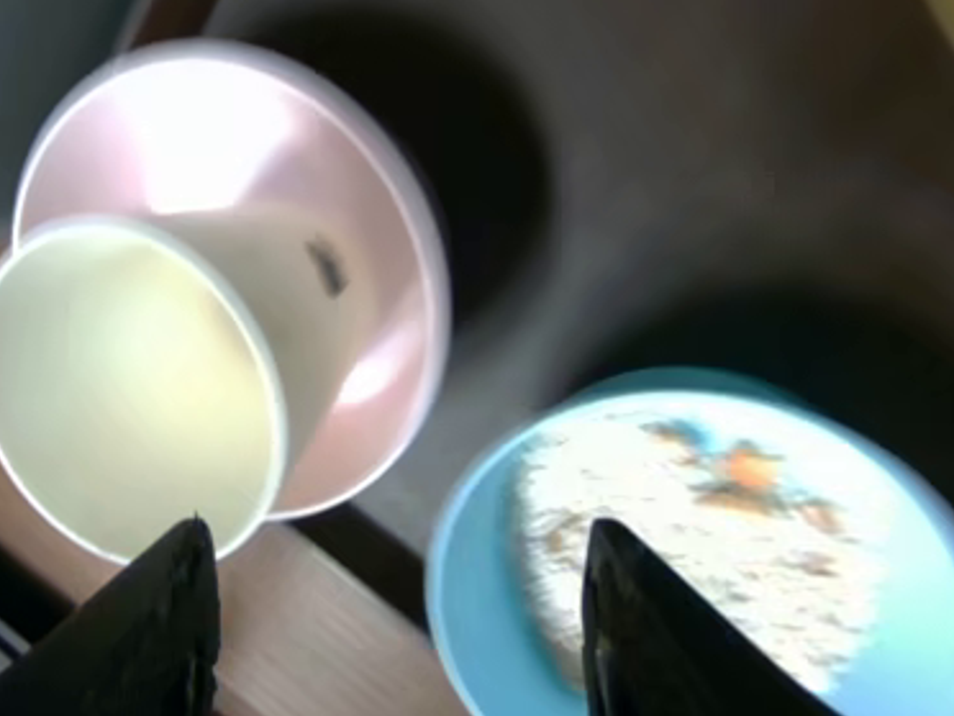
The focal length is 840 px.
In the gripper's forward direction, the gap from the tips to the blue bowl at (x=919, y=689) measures 7 centimeters.
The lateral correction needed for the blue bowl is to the right.
